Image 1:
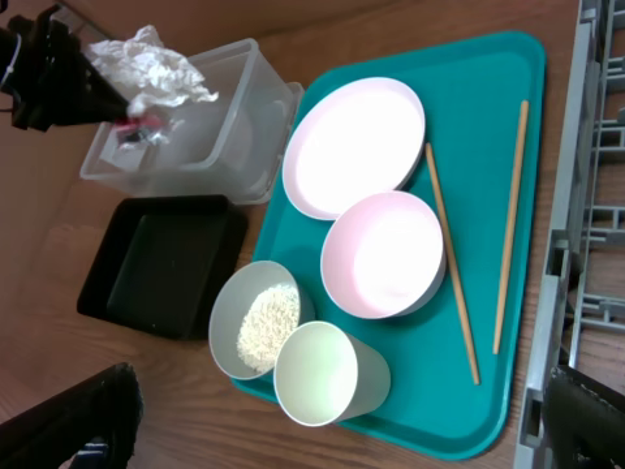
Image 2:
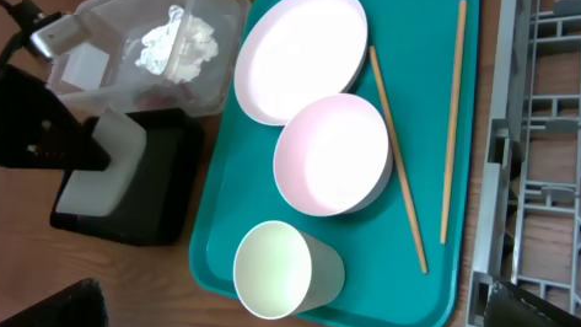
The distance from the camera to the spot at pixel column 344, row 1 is 18.1 in.
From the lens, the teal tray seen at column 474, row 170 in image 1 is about 15.8 in away.
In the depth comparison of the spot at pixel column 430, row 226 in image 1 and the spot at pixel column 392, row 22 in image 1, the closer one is the spot at pixel column 430, row 226 in image 1.
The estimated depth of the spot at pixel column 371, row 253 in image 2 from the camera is 14.5 in.
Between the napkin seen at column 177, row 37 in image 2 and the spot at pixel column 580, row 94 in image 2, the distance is 16.1 in.
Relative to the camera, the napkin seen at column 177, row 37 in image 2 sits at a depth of 18.6 in.
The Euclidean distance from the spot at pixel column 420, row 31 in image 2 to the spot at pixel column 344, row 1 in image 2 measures 4.0 in.
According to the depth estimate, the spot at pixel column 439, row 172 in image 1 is 16.7 in from the camera.
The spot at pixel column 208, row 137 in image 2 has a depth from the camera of 21.5 in.
